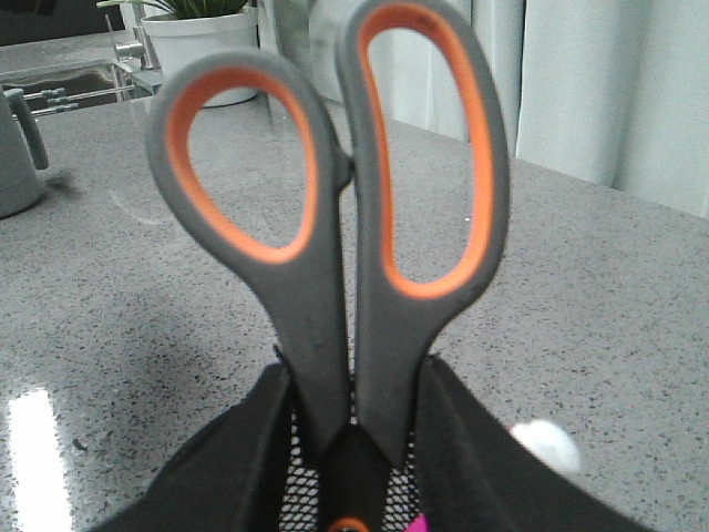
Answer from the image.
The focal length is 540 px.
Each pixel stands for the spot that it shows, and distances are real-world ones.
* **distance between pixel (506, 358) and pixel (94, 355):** 0.238 m
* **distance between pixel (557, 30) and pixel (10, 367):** 0.498 m
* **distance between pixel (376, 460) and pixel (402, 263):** 0.301 m
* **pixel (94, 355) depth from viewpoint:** 0.322 m
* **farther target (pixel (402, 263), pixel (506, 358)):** pixel (402, 263)
